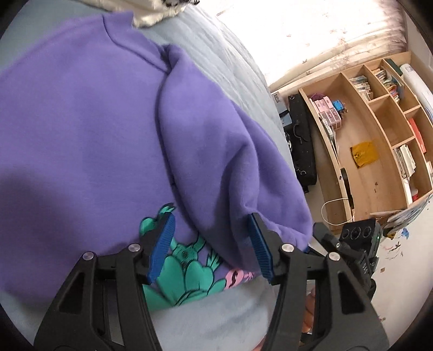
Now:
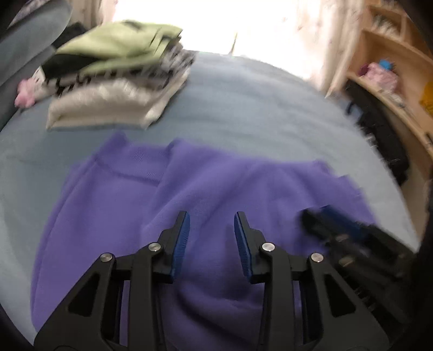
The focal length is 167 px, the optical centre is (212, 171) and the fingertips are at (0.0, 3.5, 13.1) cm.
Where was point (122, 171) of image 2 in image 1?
[119, 42]
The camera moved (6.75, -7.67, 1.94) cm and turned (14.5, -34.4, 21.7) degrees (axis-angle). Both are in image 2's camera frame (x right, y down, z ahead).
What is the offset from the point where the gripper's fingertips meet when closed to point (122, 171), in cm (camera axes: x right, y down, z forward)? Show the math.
In image 1: (119, 42)
Lens distortion: too large to triangulate
Estimated depth ≈ 19.1 cm
Right of the camera ≈ -11.4 cm
Down from the camera ≈ 0.0 cm
Offset = (right, down, depth) - fingertips = (-11.4, 0.0, 19.1) - (0.0, 3.5, 13.1) = (-11.4, -3.5, 6.0) cm
Would the fingertips close on that exact spot? no
